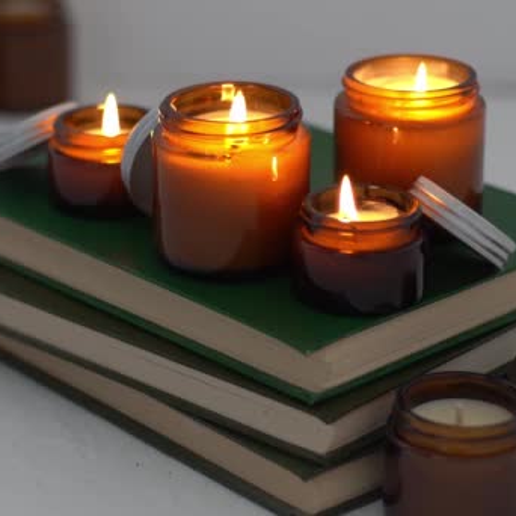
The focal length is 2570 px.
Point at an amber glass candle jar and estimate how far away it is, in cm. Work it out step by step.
Location: (228, 177)
Edge pixels: (216, 273), (242, 83)
Apparent size = sqrt((242 - 216)^2 + (273 - 83)^2) = 192 px
True size ≈ 8.0 cm
Depth = focal length * true size / apparent size = 2570 * 8.0 / 192 = 107.1 cm
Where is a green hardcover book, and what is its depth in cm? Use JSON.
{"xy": [267, 305], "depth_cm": 106.0}
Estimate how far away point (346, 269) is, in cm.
104.1
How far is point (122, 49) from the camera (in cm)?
162.3
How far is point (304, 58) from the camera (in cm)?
161.1
